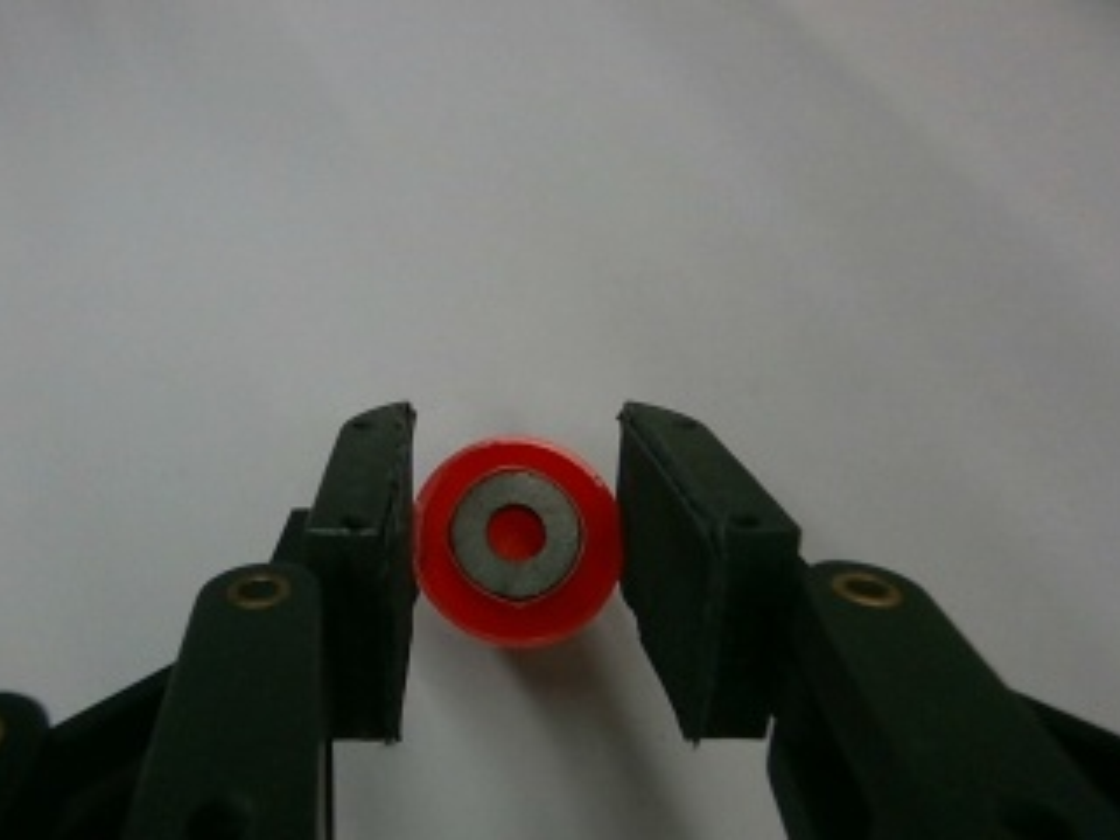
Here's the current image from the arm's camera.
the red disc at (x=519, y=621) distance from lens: 0.09 meters
